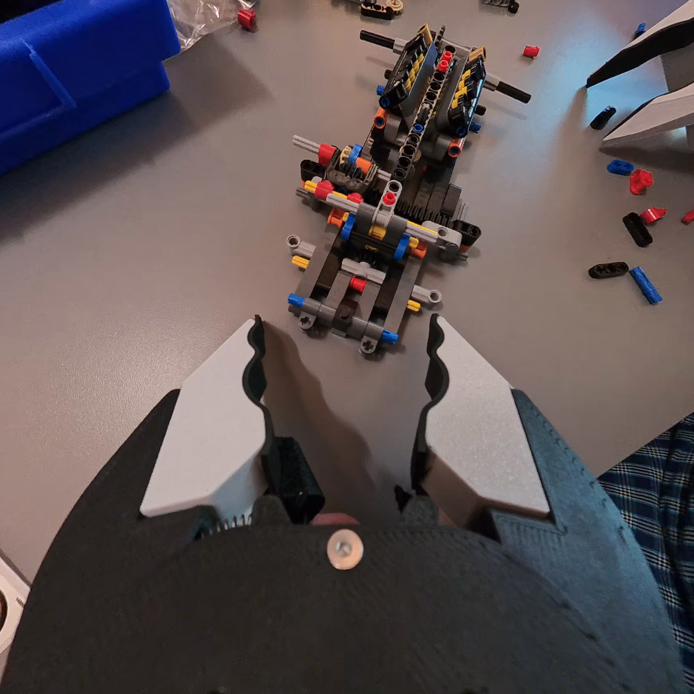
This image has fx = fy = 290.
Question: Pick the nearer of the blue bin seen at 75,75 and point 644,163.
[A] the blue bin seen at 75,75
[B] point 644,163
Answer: [A]

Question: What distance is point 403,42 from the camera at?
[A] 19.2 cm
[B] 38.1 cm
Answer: [A]

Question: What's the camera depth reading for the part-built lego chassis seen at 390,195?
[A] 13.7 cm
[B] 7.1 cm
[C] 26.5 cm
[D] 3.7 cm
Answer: [A]

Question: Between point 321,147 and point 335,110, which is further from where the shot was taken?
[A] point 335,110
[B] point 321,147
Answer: [A]

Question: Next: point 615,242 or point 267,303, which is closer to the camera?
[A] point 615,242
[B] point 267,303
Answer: [B]

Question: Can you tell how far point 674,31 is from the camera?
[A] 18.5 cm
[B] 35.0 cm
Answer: [A]

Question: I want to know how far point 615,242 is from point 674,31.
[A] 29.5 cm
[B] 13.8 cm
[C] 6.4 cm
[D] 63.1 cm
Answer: [B]

